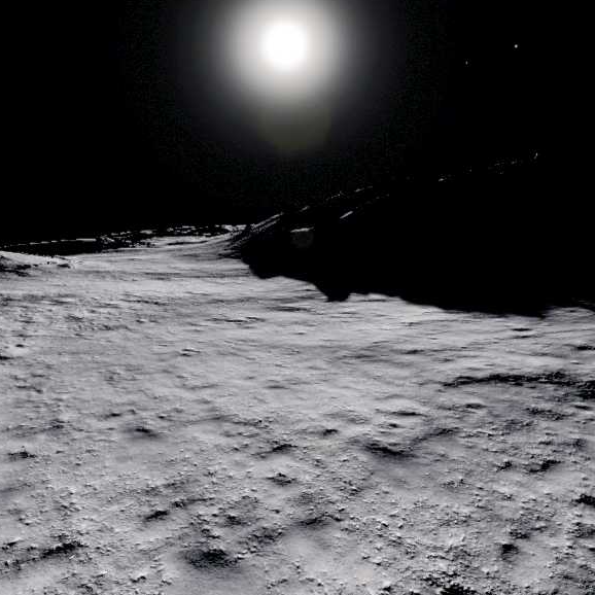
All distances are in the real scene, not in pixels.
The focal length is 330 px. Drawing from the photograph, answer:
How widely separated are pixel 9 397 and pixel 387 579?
1128 cm

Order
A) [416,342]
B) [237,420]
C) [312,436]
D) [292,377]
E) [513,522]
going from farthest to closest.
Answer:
[416,342], [292,377], [237,420], [312,436], [513,522]

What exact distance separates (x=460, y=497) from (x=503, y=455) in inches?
75.7

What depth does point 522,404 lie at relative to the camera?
9.29m

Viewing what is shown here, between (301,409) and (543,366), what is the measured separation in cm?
867

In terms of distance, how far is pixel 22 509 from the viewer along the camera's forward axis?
6164 millimetres

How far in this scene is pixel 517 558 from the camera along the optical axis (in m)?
5.08

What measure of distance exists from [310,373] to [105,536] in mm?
7496

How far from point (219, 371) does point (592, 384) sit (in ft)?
39.8

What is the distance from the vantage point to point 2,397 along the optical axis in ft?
33.4

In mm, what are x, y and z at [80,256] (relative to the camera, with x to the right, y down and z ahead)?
(-49258, -9184, 76441)

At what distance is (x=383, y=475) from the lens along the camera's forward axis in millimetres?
6913

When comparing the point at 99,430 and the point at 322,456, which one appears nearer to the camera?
the point at 322,456

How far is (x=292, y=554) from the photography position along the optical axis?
5253 mm

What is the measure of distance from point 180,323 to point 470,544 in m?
16.5

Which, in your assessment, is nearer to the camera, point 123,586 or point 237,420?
point 123,586

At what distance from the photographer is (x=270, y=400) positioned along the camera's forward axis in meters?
10.1

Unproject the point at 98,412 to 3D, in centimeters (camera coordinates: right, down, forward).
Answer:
(-550, 319, 938)

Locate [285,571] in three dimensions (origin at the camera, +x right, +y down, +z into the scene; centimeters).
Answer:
(-16, 407, 499)

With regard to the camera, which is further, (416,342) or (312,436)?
(416,342)

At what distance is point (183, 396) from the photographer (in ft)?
33.8

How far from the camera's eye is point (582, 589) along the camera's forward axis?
15.1 ft

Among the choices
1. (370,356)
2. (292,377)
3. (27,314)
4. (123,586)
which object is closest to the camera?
(123,586)
